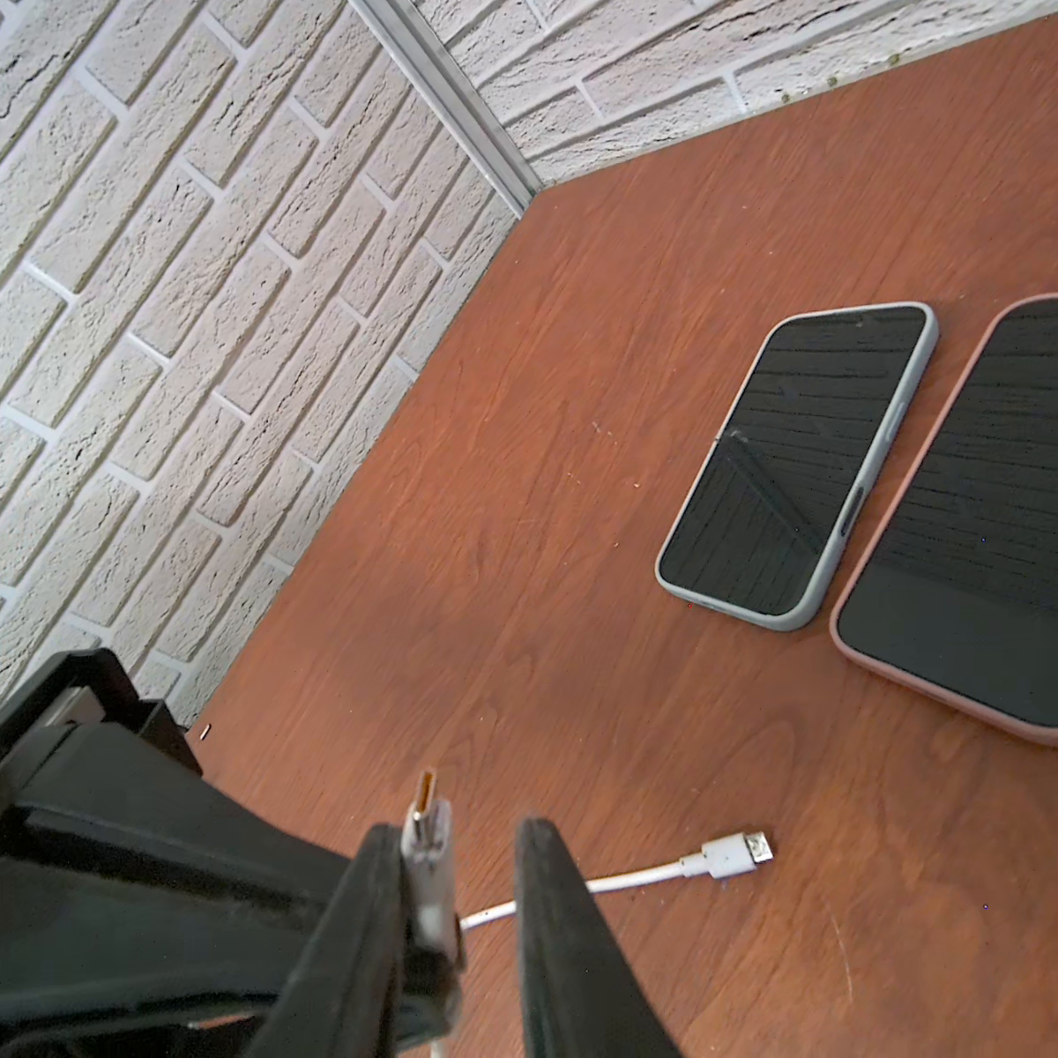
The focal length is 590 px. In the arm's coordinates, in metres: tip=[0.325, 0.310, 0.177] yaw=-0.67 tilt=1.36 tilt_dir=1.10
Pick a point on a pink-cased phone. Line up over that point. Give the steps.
Pink-cased phone: pixel (1055, 736)
Spot straight below the gripper: (469, 857)
Offset right in the image ≈ 0.086 m
Offset up in the image ≈ 0.052 m
Image right, in the arm's axes = (cos(yaw), sin(yaw)) = (cos(-0.67), sin(-0.67)) = (0.784, -0.621)
Image up, in the arm's axes = (-sin(yaw), cos(yaw)) = (0.621, 0.784)
Move = offset right * image right + offset up * image up = 0.086 * (0.784, -0.621) + 0.052 * (0.621, 0.784) = (0.100, -0.013) m
New position = tip + move = (0.325, 0.310) + (0.100, -0.013) = (0.425, 0.297) m
Length of the move = sqrt(0.100^2 + (-0.013)^2) = 0.101 m
Lined up already (within 0.02 m)? 0.101 >= 0.02, so no
